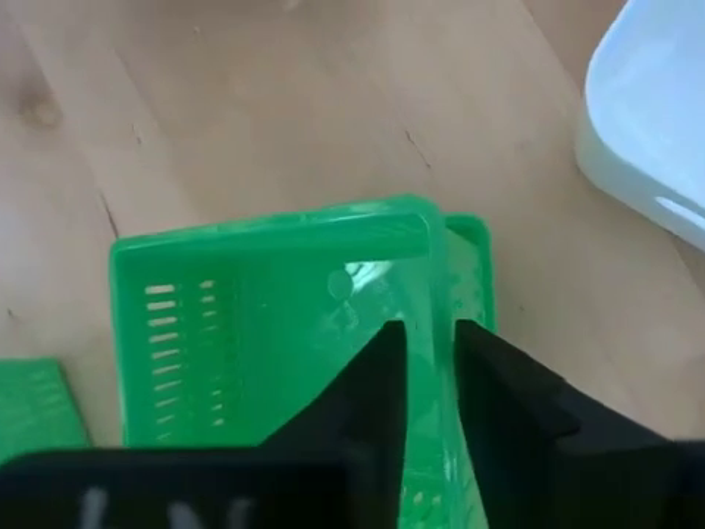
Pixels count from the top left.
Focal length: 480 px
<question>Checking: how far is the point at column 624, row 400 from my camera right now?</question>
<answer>I'd estimate 18.4 centimeters.</answer>
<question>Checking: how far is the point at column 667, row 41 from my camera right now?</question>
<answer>I'd estimate 17.6 centimeters.</answer>
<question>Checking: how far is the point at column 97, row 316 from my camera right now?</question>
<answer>I'd estimate 26.9 centimeters.</answer>
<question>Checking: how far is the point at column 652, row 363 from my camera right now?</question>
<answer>I'd estimate 18.1 centimeters.</answer>
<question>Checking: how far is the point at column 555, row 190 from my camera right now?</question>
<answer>I'd estimate 19.2 centimeters.</answer>
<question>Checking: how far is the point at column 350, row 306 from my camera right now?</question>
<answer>I'd estimate 17.9 centimeters.</answer>
